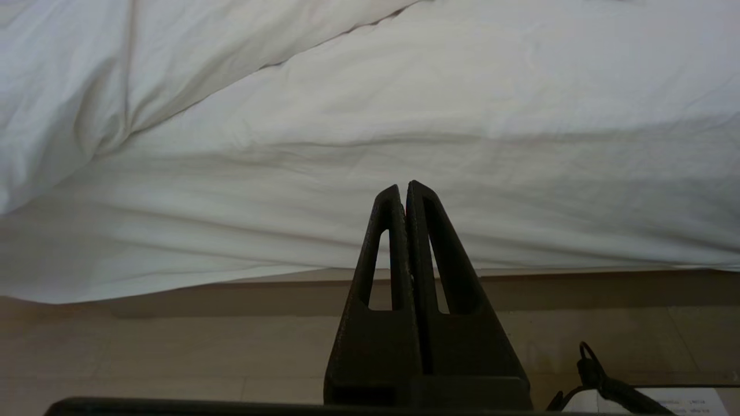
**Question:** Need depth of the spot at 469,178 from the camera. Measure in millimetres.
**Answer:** 408

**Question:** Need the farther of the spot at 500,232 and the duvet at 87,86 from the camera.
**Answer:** spot at 500,232

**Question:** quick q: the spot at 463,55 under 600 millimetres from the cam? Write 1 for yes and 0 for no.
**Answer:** 1

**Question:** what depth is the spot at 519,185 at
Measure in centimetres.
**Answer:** 41.0

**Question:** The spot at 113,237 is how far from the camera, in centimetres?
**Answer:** 51.4

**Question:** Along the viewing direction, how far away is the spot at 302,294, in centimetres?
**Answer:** 86.1

